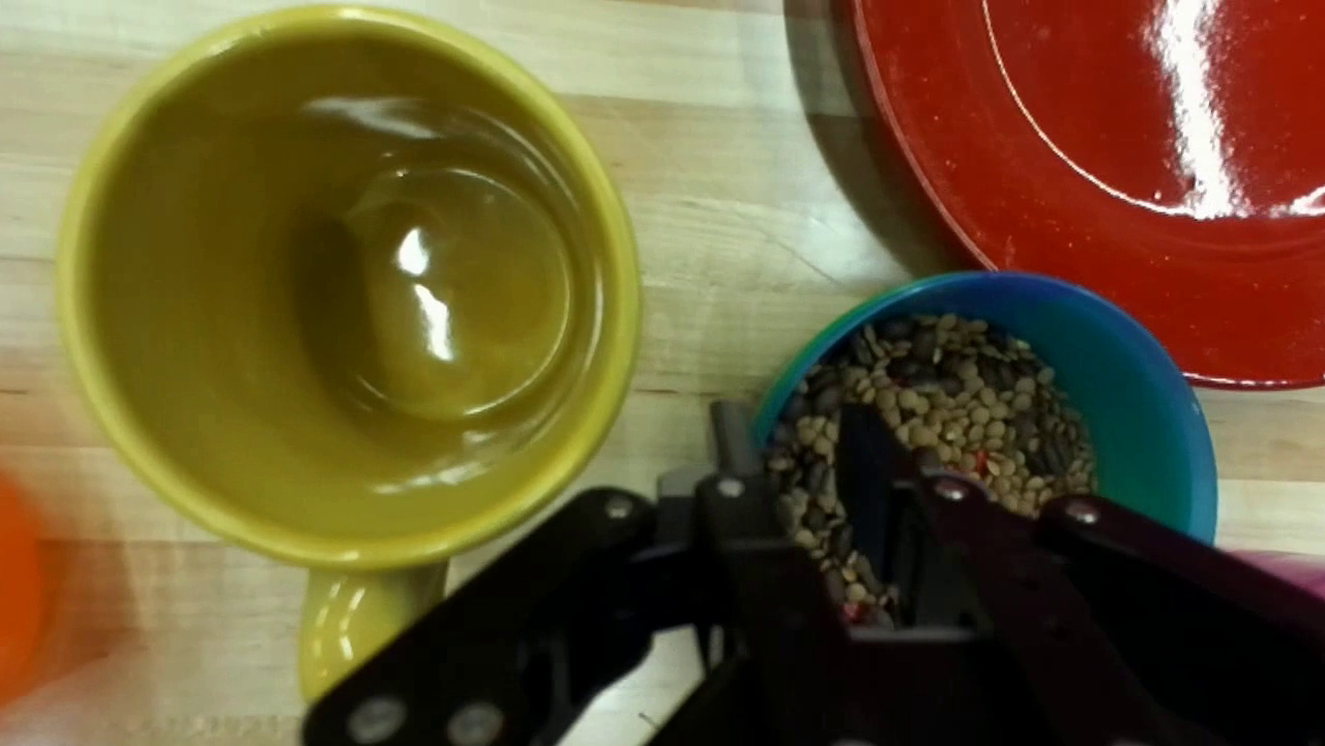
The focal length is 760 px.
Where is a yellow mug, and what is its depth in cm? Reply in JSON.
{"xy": [352, 312], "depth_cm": 20.7}
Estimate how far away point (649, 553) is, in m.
0.116
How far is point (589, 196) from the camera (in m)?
0.115
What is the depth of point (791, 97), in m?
0.222
